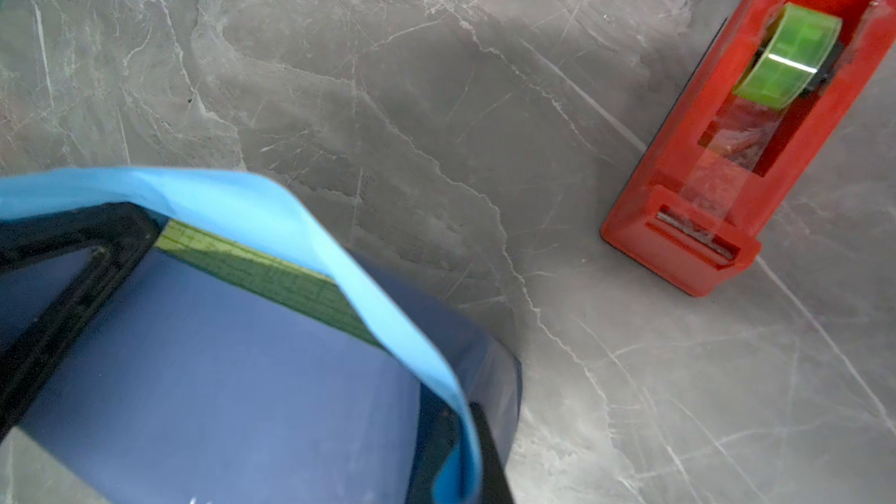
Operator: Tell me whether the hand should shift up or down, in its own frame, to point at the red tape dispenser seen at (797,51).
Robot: Up
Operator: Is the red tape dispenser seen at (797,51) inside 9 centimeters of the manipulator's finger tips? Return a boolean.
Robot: False
